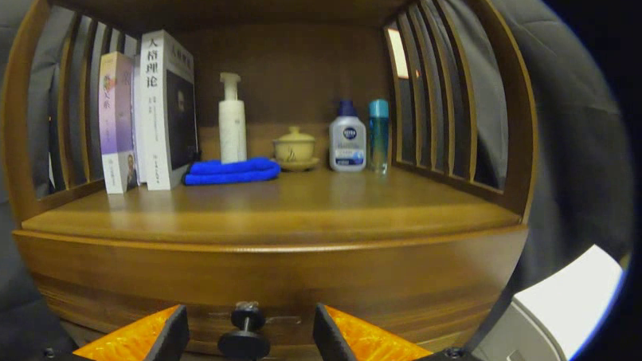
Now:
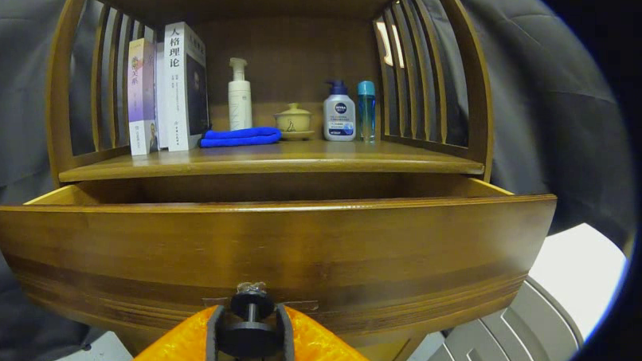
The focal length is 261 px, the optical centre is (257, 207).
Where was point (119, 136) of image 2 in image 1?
[94, 169]
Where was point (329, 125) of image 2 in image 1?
[336, 153]
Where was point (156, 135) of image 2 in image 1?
[135, 167]
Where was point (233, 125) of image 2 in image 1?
[225, 154]
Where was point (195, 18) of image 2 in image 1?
[180, 25]
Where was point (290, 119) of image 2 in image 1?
[290, 148]
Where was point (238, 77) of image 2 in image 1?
[230, 96]
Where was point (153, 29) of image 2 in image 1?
[135, 39]
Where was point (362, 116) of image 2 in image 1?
[374, 142]
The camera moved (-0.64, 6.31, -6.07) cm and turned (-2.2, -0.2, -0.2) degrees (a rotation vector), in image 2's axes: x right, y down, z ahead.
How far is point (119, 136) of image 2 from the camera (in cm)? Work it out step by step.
In image 1: (94, 169)
Lens distortion: too large to triangulate
Depth by eye ~ 41.0 cm
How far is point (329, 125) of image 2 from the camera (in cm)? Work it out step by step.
In image 1: (336, 153)
Lens distortion: too large to triangulate
Depth by eye ~ 46.1 cm
